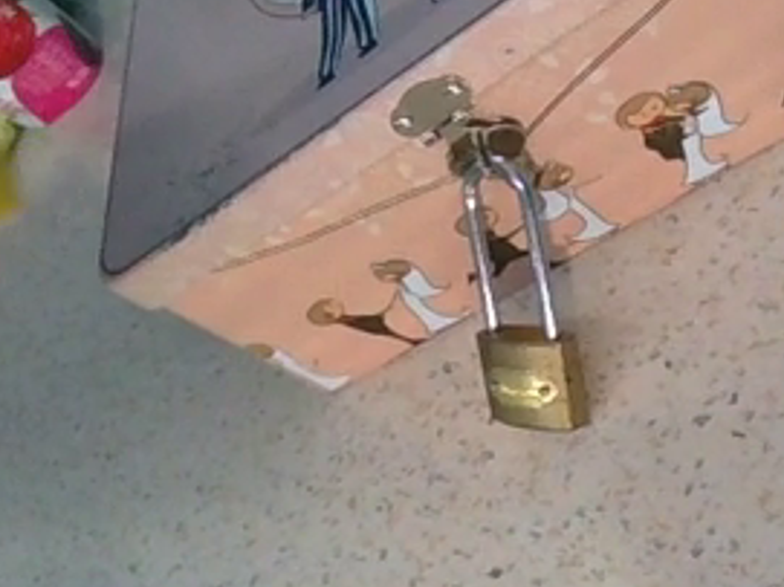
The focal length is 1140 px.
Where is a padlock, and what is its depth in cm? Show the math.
Location: (533, 380)
Edge pixels: (489, 153), (544, 428)
Size in the image = √((544 − 489)² + (428 − 153)²) = 280 px
Physical size ≈ 7.3 cm
Depth = focal length × physical size / size in the image = 1140 × 7.3 / 280 = 29.7 cm
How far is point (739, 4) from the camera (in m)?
0.26
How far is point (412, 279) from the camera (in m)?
0.33
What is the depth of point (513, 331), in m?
0.30
